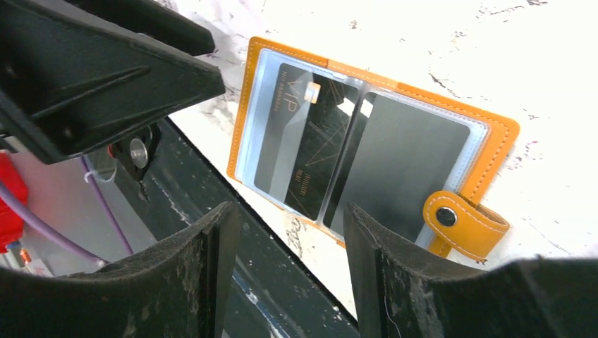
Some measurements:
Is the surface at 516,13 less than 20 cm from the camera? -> yes
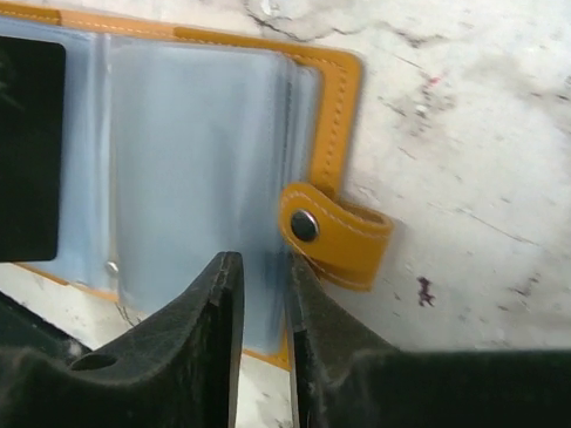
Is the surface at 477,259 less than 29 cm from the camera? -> yes
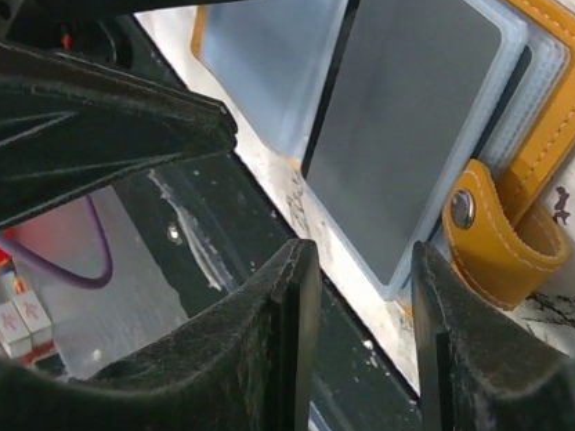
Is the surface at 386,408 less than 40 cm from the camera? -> yes
